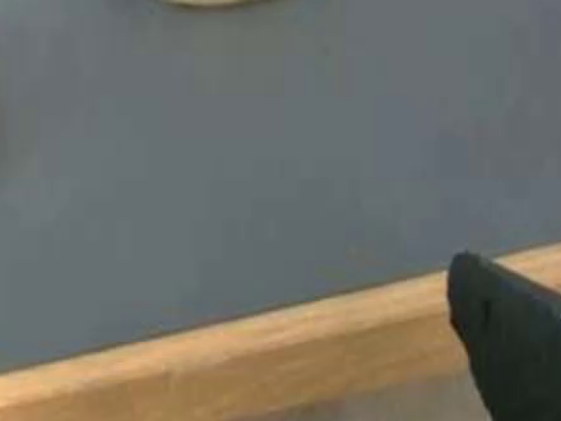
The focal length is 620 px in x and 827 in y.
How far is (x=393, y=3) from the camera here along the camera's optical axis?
40.3 cm

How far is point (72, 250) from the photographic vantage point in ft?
0.774

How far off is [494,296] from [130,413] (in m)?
0.128

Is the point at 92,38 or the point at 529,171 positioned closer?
the point at 529,171

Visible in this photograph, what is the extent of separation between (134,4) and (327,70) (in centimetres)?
15.6

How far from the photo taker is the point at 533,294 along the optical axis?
0.364ft

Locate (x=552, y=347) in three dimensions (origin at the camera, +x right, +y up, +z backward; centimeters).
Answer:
(4.2, -1.6, -10.6)

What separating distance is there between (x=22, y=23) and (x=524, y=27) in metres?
0.308

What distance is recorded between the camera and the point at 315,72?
340mm

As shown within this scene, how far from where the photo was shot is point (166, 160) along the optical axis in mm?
281

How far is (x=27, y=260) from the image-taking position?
230 mm

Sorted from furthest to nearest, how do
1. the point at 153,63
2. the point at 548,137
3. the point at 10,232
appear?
the point at 153,63 > the point at 548,137 > the point at 10,232

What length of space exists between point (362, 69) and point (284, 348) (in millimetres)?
160

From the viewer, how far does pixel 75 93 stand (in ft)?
1.084

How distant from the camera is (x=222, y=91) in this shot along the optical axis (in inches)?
12.93

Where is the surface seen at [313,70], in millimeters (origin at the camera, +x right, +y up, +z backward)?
(15, 55, -342)

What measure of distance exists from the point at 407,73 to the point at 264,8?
0.110 metres

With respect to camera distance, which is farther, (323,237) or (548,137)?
(548,137)

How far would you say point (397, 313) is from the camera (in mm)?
224

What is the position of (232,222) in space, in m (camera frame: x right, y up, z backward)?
(-0.020, -0.004, -0.250)

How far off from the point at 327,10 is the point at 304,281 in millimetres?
203

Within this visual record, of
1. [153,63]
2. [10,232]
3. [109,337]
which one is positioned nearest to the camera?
[109,337]

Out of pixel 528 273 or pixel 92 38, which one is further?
pixel 92 38
